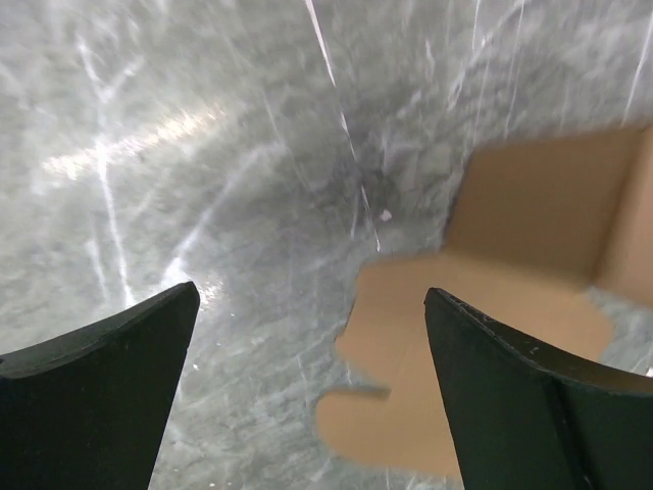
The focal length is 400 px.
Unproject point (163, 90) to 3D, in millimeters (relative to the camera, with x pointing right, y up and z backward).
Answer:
(-79, 77, -194)

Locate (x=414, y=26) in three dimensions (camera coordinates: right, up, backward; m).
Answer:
(0.046, 0.114, -0.204)

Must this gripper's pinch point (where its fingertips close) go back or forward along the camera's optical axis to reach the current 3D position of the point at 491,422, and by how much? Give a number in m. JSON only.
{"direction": "back", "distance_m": 0.059}

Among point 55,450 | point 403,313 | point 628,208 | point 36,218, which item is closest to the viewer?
point 55,450

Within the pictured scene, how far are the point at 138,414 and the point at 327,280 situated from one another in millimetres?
141

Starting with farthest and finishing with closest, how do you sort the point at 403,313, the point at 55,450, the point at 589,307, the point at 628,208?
1. the point at 589,307
2. the point at 403,313
3. the point at 628,208
4. the point at 55,450

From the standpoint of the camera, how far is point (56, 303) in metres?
0.214

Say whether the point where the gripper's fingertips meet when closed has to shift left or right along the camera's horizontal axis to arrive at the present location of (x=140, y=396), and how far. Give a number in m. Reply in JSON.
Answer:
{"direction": "left", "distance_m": 0.044}

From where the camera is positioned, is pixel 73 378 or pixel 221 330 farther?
pixel 221 330

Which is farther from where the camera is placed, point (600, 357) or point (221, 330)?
point (600, 357)

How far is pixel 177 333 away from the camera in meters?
0.131

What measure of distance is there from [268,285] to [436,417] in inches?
5.92

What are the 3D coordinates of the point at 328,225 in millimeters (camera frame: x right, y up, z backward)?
(2, 13, -225)

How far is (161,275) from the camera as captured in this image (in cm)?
21.9

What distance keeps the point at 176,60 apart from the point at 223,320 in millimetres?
139

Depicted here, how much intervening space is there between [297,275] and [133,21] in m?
0.149

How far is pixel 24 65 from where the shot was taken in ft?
0.598

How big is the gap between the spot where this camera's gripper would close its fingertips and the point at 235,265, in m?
0.087

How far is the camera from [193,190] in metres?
0.209

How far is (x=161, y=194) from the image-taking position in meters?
0.207

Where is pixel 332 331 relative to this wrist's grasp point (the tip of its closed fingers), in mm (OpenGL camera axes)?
(10, -33, -95)

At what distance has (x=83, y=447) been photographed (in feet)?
0.269

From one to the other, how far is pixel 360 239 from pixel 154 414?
14.5 centimetres

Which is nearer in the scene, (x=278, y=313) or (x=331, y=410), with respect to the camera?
(x=278, y=313)

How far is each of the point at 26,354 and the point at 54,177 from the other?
0.483 feet

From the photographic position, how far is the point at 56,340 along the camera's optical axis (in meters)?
0.091

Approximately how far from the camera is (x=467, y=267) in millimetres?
245
